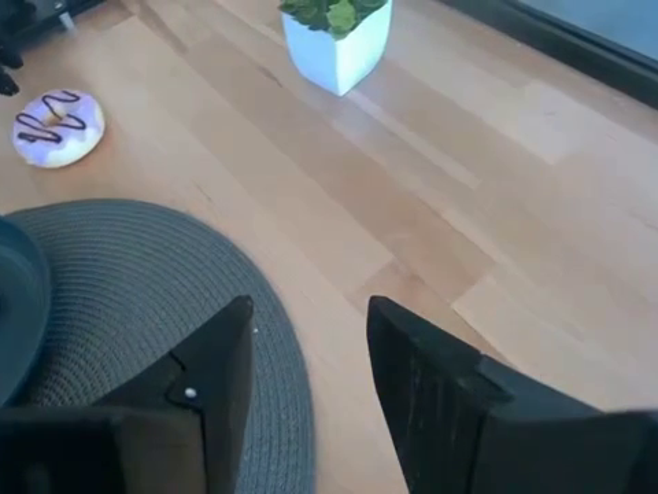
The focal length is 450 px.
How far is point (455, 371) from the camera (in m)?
0.07
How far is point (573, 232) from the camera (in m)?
0.30
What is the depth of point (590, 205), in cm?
31.3
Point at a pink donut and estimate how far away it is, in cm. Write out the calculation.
Location: (59, 125)
Edges: (20, 152), (98, 104)
Size in pixels = sqrt((98 - 20)^2 + (152 - 104)^2) = 92 px
Real size ≈ 8.1 cm
Depth = focal length * real size / size in pixels = 450 * 8.1 / 92 = 39.6 cm
